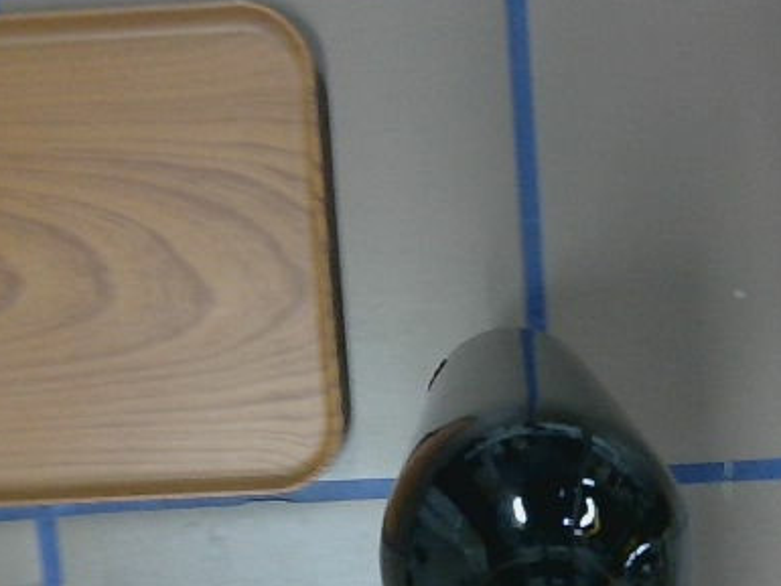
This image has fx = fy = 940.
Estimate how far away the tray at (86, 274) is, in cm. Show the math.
True size ≈ 22.4 cm
Edges: (69, 16), (90, 500)
Size in the image = √((90 − 69)² + (500 − 16)²) = 484 px
Distance from the camera = focal length × true size / size in the image = 940 × 22.4 / 484 = 43.5 cm
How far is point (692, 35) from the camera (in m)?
0.426
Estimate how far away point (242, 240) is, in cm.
43.6
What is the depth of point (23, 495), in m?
0.450
